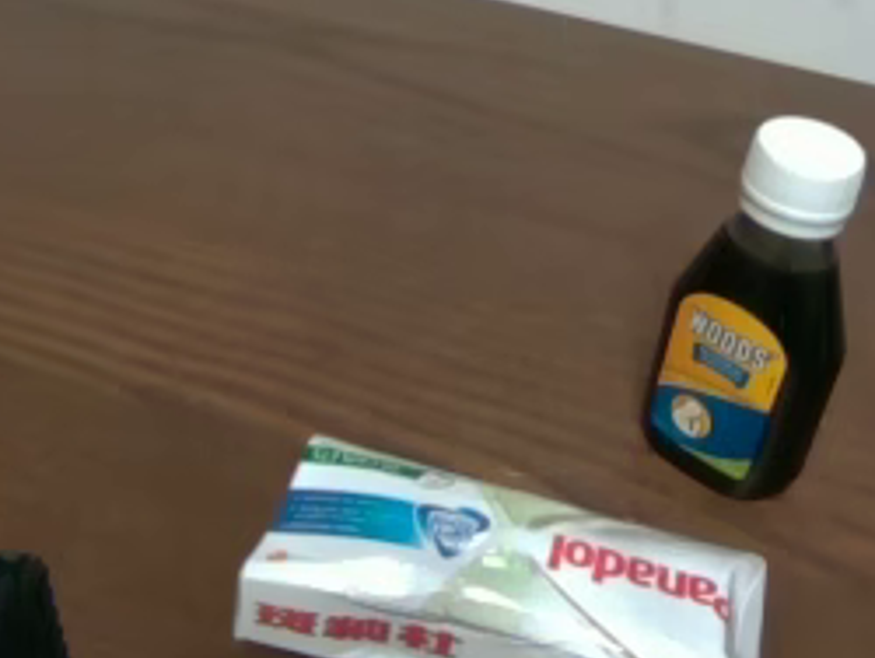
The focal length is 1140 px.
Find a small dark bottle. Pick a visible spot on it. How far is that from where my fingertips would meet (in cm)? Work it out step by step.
Where the fingertips would meet: pixel (565, 604), depth: about 9.5 cm
Small dark bottle: pixel (750, 355), depth: about 31.4 cm
Forward = object depth - fingertip depth = 31.4 - 9.5 = 21.9 cm
Right of the fingertips: about 4.9 cm
Down from the fingertips: about 0.8 cm
Distance = sqrt(forward^2 + right^2 + down^2) = sqrt(21.9^2 + 4.9^2 + 0.8^2) = 22.5 cm
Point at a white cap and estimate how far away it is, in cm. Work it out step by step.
Location: (796, 183)
Edges: (783, 234), (819, 124)
Size in pixels = sqrt((819 - 783)^2 + (234 - 124)^2) = 116 px
True size: about 3.0 cm
Depth = focal length * true size / size in pixels = 1140 * 3.0 / 116 = 29.5 cm
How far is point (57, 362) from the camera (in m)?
0.346
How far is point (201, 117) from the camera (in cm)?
47.9
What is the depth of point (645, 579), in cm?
27.0
